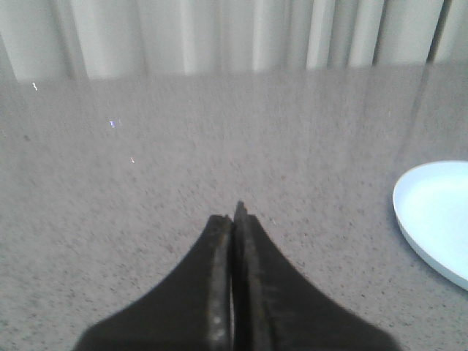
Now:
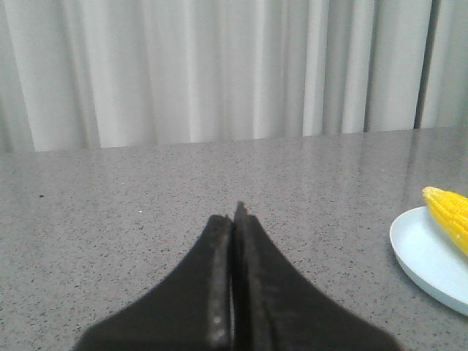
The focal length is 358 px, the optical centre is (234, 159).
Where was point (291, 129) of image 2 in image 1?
[294, 60]
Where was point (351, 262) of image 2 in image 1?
[350, 224]
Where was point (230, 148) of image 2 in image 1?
[228, 83]
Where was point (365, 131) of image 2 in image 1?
[373, 64]
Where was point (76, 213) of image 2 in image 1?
[64, 160]
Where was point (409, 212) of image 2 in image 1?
[415, 170]
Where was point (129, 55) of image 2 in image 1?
out of view
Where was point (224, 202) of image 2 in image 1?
[221, 150]
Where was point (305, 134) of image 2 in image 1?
[309, 65]
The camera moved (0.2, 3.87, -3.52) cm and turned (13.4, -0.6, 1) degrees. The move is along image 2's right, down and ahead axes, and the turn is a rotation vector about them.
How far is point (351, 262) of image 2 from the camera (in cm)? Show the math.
Match in image 1: (350, 224)
Lens distortion: small
Corrected for the turn = (350, 224) rotated by (-13.4, 0.6, -1) degrees = (365, 314)
Disparity in y = 314 - 262 = 52 px
Pixels from centre = 314 - 159 = 155 px
Depth = (focal length * move down - pixels from centre * move ahead) / disparity = (358 * 3.87 - 155 * (-3.52)) / 52 = (1385.46 - (-545.6)) / 52 = 1931.06 / 52 = 37.1 cm
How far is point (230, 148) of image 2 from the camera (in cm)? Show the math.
Match in image 1: (228, 83)
Lens distortion: small
Corrected for the turn = (228, 83) rotated by (-13.4, 0.6, -1) degrees = (231, 168)
Disparity in y = 168 - 148 = 20 px
Pixels from centre = 168 - 159 = 9 px
Depth = (focal length * move down - pixels from centre * move ahead) / disparity = (358 * 3.87 - 9 * (-3.52)) / 20 = (1385.46 - (-31.68)) / 20 = 1417.14 / 20 = 70.9 cm
